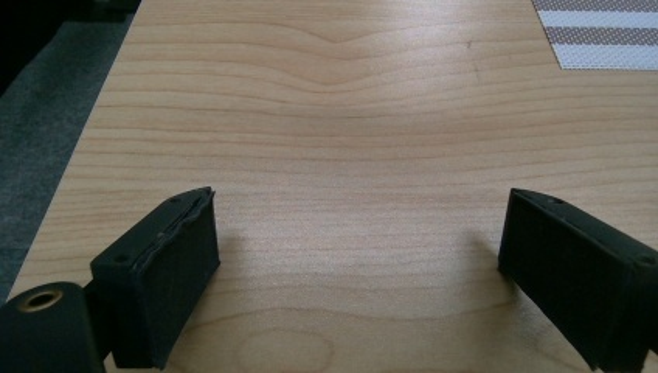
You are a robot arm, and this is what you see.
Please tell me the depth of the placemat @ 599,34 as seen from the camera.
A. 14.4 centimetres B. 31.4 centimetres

A

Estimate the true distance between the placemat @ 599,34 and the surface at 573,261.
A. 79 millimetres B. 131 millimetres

B

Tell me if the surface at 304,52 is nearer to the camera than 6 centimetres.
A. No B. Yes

A

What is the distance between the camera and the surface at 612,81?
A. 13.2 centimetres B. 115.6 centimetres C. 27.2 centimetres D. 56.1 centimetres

A

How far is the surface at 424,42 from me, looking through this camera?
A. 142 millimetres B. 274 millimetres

A

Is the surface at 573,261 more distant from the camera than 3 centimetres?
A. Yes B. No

A

